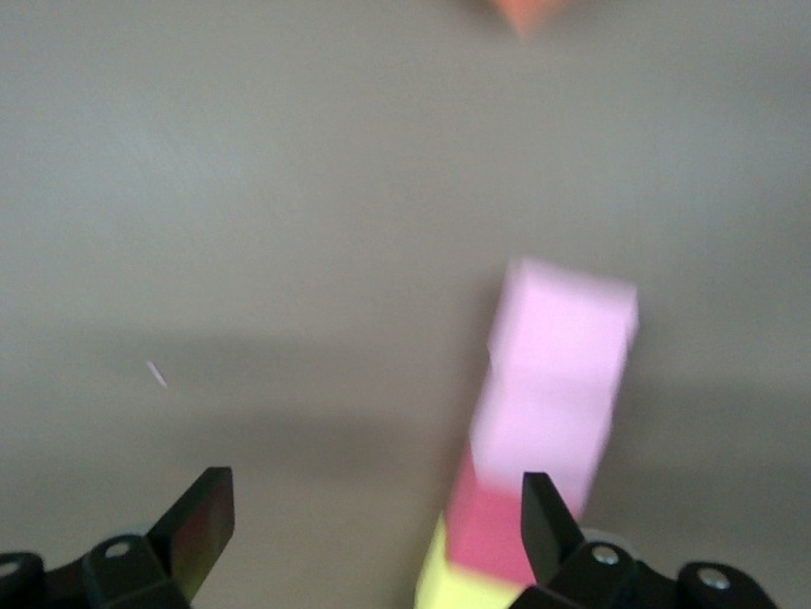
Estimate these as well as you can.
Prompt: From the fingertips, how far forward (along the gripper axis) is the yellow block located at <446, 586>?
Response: That'd be 11.1 centimetres.

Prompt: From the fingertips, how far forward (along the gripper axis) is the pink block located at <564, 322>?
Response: That'd be 10.3 centimetres.

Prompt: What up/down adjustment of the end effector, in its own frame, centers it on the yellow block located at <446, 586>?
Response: It's 10.9 centimetres down in the gripper's frame.

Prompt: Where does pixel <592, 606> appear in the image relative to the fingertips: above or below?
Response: Pixel <592, 606> appears below the fingertips in the image.

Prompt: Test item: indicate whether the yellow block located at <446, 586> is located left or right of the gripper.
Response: Right, as far as I can tell.

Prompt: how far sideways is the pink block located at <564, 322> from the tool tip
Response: Best guess: 9.3 centimetres to the right.

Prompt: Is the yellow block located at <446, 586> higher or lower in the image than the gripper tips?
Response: In the image, the yellow block located at <446, 586> appears lower than the gripper tips.

